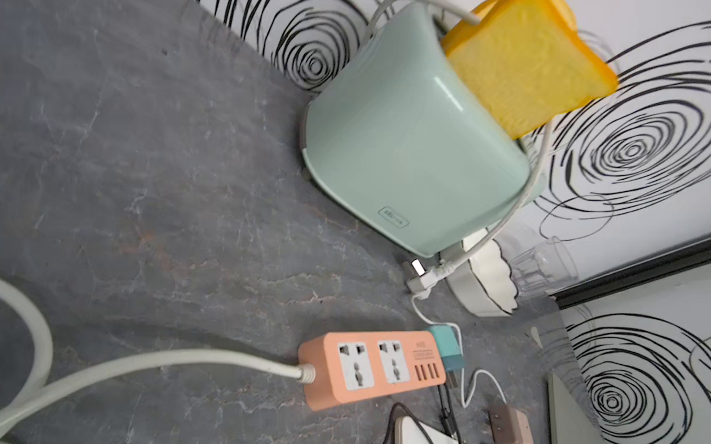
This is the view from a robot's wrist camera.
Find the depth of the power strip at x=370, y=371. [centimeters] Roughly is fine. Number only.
29
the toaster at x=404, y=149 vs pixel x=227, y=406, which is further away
toaster at x=404, y=149
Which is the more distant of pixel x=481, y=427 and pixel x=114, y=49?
pixel x=481, y=427
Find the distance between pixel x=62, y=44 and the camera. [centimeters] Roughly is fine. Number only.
25
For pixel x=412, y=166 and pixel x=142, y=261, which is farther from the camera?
pixel x=412, y=166
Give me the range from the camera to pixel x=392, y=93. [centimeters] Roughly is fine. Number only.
33
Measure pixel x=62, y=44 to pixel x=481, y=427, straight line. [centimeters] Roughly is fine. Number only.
53
